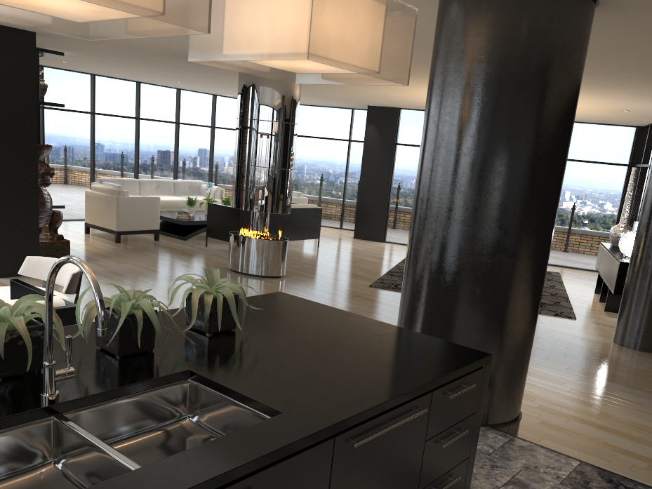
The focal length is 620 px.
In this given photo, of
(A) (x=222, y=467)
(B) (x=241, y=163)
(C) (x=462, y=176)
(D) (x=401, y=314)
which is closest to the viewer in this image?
(A) (x=222, y=467)

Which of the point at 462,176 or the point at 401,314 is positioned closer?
the point at 462,176

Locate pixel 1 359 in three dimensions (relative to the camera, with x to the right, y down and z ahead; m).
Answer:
(-0.92, 0.33, 1.74)

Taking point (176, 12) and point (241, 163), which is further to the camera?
point (241, 163)

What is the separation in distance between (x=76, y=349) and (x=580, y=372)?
4.95 metres

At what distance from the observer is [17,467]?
157 centimetres

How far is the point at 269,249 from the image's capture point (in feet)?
27.7

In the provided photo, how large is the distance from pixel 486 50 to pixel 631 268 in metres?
4.33

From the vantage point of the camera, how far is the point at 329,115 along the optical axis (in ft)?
47.7

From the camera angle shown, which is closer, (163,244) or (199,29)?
(199,29)

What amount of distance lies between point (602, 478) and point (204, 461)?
8.75 feet

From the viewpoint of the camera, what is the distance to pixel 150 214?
1047cm

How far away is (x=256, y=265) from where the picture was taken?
8497mm

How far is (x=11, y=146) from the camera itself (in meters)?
7.04

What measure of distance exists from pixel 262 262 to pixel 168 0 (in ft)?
23.3

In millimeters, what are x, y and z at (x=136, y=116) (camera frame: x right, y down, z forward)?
(-3828, -2561, 12814)

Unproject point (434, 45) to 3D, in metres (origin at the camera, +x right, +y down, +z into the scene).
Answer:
(0.62, -1.13, 3.68)

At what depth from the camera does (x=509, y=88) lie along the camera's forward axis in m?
3.46

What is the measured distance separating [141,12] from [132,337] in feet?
3.45

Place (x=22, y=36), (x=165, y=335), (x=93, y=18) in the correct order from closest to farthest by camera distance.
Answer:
(x=93, y=18) < (x=165, y=335) < (x=22, y=36)

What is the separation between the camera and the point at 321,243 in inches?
479

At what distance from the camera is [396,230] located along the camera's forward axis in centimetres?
1314

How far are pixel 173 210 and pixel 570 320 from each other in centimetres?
766
